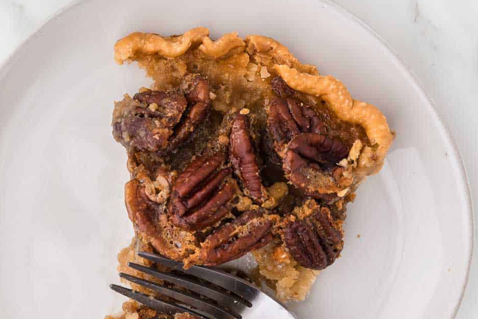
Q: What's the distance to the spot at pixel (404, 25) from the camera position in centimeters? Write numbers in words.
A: Forty-four centimetres
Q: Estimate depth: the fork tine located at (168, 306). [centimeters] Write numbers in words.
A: Forty-two centimetres
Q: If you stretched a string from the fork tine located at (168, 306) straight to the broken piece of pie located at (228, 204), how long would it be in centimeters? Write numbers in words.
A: Five centimetres
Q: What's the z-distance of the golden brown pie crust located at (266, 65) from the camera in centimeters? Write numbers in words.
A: Forty-two centimetres
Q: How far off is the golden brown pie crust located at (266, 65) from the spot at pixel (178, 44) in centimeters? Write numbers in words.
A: Three centimetres
